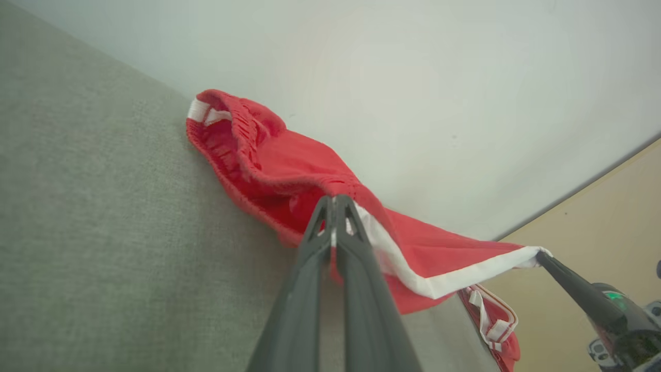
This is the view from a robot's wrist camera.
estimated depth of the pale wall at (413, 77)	0.52 m.
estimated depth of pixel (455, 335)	0.34 m.
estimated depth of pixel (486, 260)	0.26 m.
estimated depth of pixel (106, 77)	0.20 m.
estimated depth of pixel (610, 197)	1.06 m.
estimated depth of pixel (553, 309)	1.09 m.
